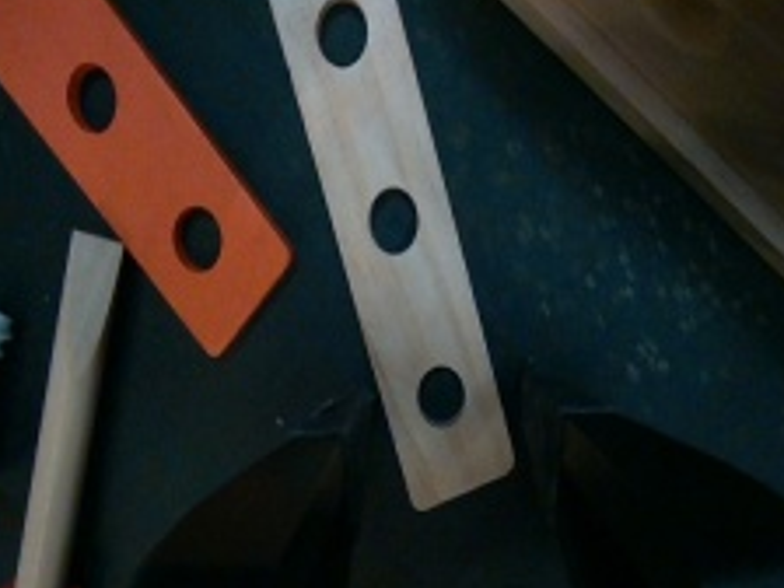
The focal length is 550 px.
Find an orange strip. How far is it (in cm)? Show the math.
Position in the image: (113, 124)
Opposite edges: (56, 154), (159, 77)
Size in the image = √((159 − 56)² + (154 − 77)²) = 129 px
True size ≈ 3.0 cm
Distance = focal length × true size ÷ size in the image = 550 × 3.0 ÷ 129 = 12.8 cm
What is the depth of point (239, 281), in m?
0.136
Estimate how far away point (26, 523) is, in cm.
13.8
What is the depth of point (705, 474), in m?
0.089
